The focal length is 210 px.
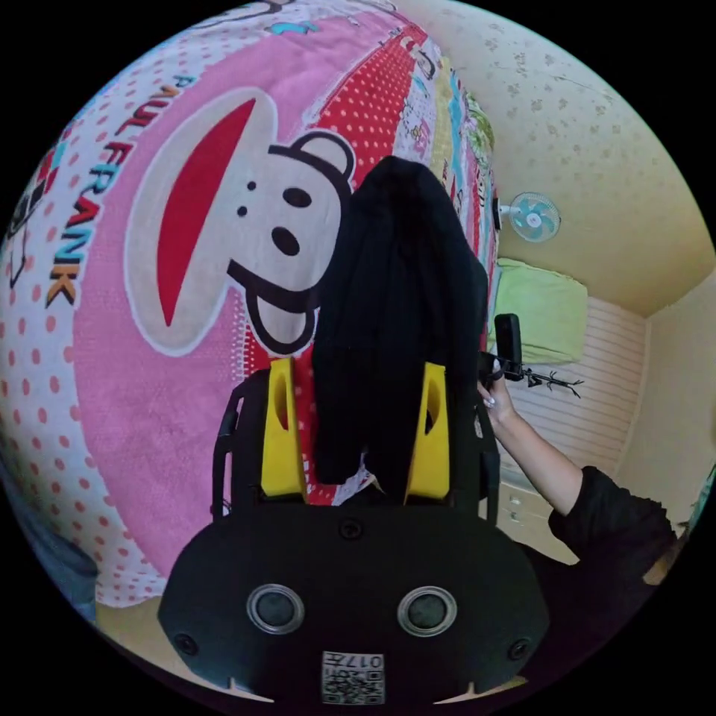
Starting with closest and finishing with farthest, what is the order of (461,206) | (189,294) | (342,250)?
(189,294), (342,250), (461,206)

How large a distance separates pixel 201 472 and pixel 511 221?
1.52m

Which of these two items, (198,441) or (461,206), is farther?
(461,206)

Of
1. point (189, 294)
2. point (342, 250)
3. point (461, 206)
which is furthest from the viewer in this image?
point (461, 206)

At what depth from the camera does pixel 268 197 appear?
0.09 m

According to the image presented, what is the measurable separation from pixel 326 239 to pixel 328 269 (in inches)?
0.87

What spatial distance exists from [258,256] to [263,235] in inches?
0.52

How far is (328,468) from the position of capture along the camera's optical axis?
0.544ft

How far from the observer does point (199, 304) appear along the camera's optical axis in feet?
0.27

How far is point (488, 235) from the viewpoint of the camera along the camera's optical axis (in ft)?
2.52

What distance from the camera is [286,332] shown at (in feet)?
0.41

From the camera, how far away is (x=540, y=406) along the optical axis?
5.452ft

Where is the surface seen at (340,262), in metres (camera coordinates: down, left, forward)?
(-0.077, 0.015, 0.144)

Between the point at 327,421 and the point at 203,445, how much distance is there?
0.294ft

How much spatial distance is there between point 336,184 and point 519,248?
2.06 meters

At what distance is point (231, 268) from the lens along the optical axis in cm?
9.0

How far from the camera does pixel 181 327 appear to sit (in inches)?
3.03

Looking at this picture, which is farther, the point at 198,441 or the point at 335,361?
the point at 335,361

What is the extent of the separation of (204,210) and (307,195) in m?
0.07

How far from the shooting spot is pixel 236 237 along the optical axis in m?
0.09

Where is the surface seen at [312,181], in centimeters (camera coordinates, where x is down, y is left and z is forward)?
(-12.5, 3.3, 10.7)

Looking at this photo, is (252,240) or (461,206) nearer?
(252,240)

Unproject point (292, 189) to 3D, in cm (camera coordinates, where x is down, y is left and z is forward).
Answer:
(-11.1, 4.3, 10.0)
